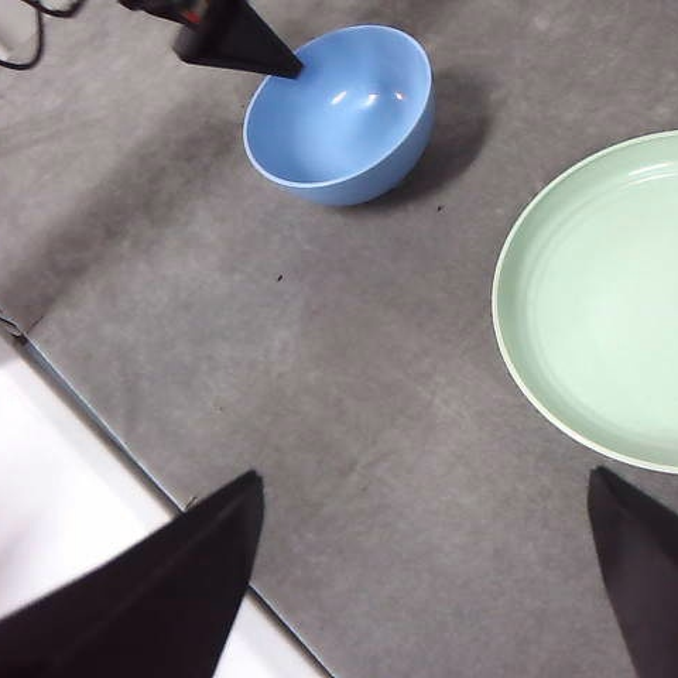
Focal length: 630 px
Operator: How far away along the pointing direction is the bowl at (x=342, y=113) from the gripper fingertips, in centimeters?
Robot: 40.4 cm.
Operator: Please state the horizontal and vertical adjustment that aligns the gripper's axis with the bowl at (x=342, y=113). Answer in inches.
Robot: 2.4 in to the left, 2.2 in up.
